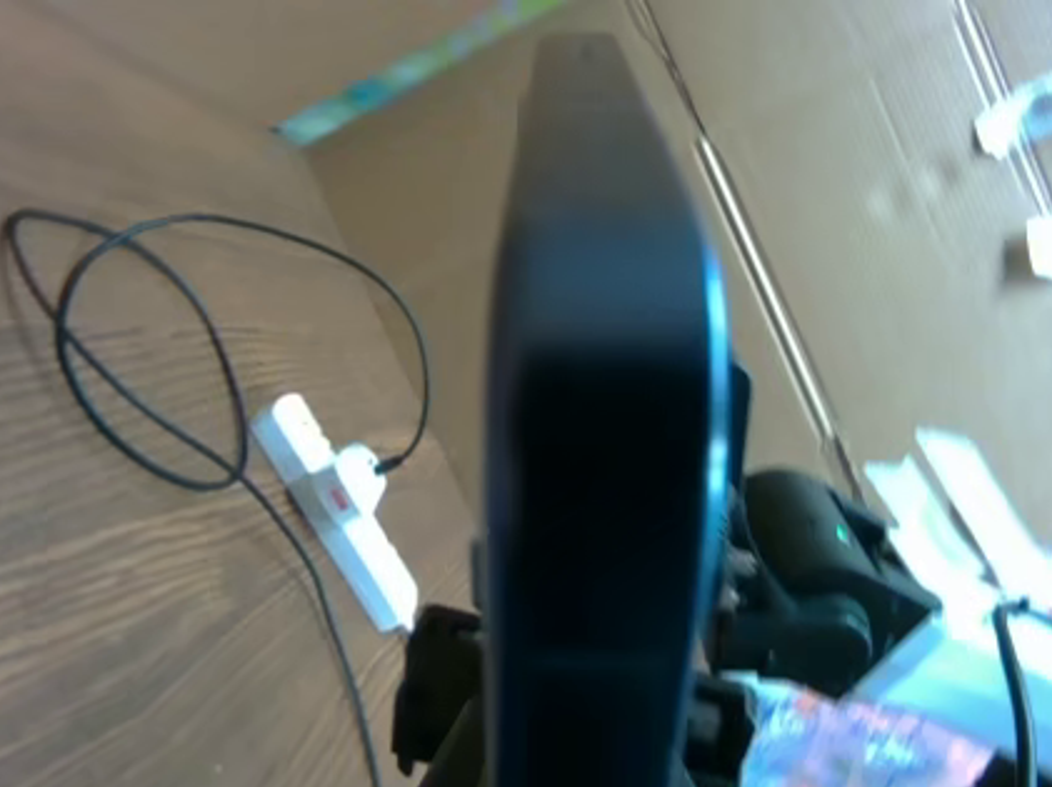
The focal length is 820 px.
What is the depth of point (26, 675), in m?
0.348
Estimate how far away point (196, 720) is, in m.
0.432
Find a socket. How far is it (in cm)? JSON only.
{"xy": [333, 508], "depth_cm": 61.7}
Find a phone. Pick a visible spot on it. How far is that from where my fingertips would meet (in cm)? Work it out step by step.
Where the fingertips would meet: pixel (521, 738), depth ≈ 9.5 cm
Phone: pixel (603, 428), depth ≈ 4.2 cm
Ahead = object depth − fingertip depth = 4.2 − 9.5 = -5.3 cm
Right of the fingertips ≈ 0.5 cm
Down from the fingertips ≈ -3.5 cm
Distance = √(ahead² + right² + down²) = √((-5.3)² + 0.5² + (-3.5)²) = 6.4 cm
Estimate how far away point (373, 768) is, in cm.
57.0
